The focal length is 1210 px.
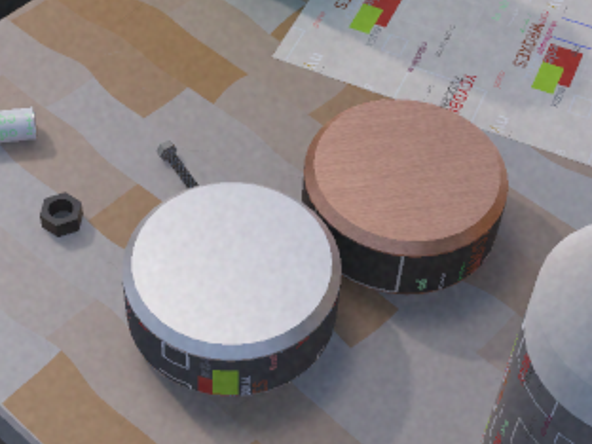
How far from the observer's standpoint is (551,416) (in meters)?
0.359

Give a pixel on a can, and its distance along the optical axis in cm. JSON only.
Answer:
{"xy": [407, 194], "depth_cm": 48.9}

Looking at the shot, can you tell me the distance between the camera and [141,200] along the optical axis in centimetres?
52.6

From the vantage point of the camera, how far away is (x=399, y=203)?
48.6cm

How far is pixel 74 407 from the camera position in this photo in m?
0.462

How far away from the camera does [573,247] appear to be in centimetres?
35.1

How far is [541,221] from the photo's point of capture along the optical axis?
52.9 centimetres

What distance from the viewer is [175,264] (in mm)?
462

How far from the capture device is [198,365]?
448 millimetres
